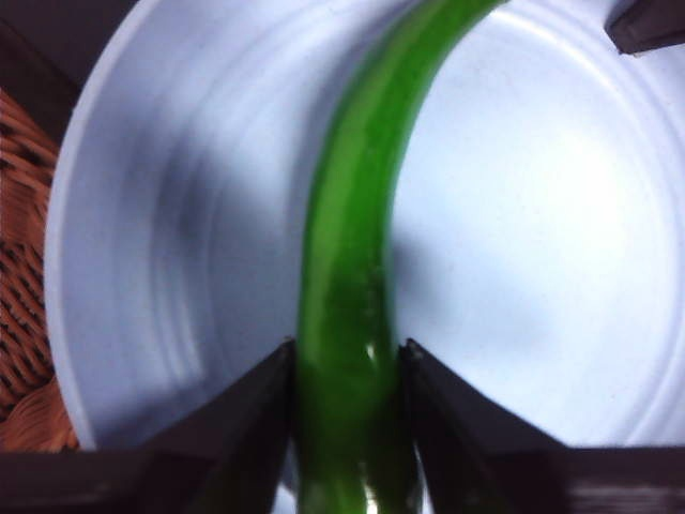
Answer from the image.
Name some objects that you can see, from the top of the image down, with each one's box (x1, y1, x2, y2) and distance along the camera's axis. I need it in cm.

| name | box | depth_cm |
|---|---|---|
| white plate | [46, 0, 685, 448] | 18.6 |
| black plastic part | [607, 0, 685, 54] | 16.6 |
| brown wicker basket | [0, 89, 78, 451] | 16.4 |

